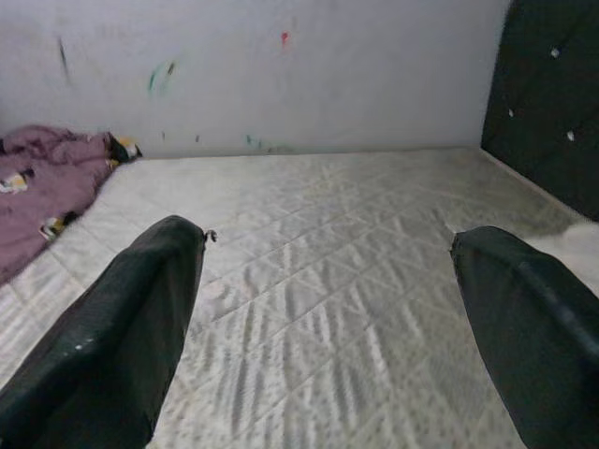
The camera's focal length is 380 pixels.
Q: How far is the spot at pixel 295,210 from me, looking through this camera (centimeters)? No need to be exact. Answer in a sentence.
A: The camera is separated from the spot at pixel 295,210 by 97 centimeters.
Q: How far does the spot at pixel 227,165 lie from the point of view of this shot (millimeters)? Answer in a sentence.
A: The spot at pixel 227,165 appears at a camera distance of 1265 millimeters.
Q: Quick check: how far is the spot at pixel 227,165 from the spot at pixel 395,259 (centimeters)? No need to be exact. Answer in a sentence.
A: The spot at pixel 395,259 lies at a distance from the spot at pixel 227,165 of about 70 centimeters.
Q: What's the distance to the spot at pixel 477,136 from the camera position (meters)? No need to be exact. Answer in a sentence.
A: The distance from the camera to the spot at pixel 477,136 is 1.34 meters.
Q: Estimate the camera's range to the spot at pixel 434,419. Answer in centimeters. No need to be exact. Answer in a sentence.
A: The spot at pixel 434,419 is at a depth of 47 centimeters.
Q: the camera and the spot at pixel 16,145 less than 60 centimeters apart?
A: Nope
